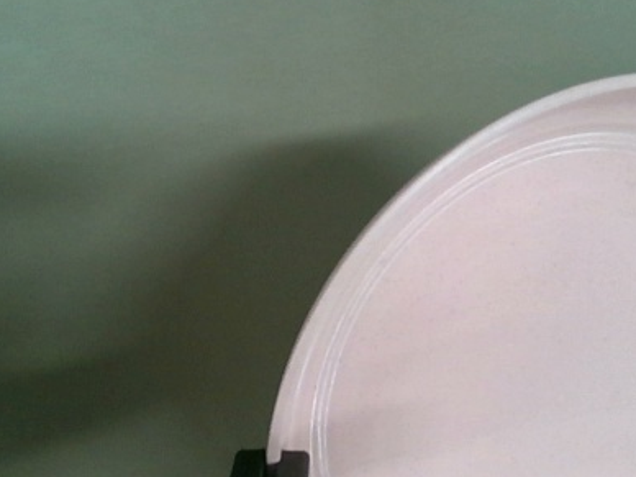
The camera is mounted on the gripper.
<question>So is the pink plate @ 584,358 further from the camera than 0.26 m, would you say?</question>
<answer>No.</answer>
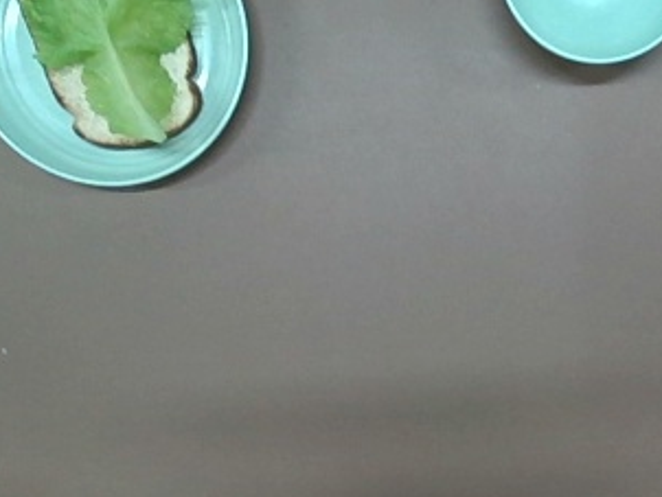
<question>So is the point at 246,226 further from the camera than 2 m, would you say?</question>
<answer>No.</answer>
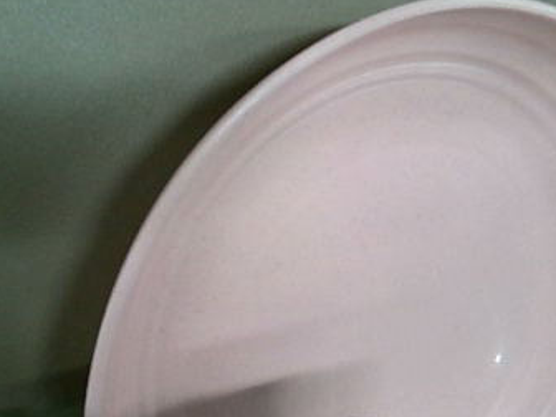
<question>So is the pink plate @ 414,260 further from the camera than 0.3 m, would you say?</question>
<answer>No.</answer>
